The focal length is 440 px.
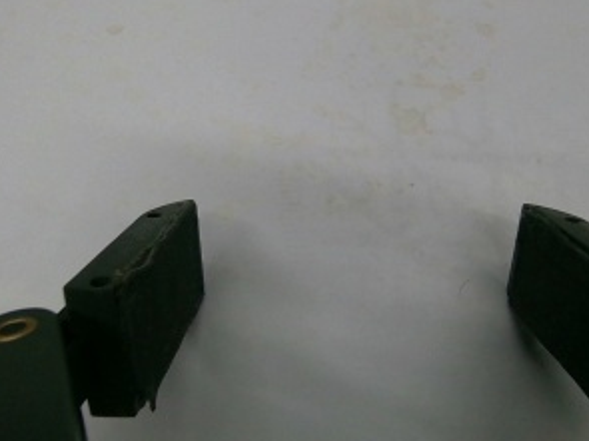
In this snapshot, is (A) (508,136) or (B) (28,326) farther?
(A) (508,136)

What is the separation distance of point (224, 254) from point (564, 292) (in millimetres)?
75

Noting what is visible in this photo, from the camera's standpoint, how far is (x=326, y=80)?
13.6cm

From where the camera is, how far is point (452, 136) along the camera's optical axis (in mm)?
126

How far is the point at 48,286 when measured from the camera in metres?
0.108

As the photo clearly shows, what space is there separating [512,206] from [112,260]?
10.0 cm

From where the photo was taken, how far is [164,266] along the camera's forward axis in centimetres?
7.6

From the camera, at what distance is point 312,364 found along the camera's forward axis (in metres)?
0.099

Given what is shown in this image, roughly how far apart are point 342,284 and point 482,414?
0.042 m

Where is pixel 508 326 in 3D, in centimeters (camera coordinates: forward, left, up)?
(10.1, -5.1, -2.5)

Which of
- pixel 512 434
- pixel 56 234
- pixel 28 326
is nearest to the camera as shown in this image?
pixel 28 326

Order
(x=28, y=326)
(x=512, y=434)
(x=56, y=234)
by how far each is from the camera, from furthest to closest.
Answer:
(x=56, y=234) → (x=512, y=434) → (x=28, y=326)

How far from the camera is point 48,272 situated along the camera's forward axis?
0.110 metres

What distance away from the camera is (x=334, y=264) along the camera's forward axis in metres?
0.109

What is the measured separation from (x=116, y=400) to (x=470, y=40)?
0.146 m

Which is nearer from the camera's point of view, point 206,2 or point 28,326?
point 28,326

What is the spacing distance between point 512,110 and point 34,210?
14.0 cm

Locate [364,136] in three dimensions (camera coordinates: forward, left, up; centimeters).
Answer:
(12.6, -2.1, 2.5)

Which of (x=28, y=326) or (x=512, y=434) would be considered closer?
(x=28, y=326)

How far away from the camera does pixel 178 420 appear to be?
9.4 cm

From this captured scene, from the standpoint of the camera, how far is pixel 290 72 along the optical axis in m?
0.138

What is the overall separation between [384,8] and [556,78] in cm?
6.3

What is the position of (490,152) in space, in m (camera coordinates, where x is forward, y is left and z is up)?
(0.123, -0.057, 0.020)
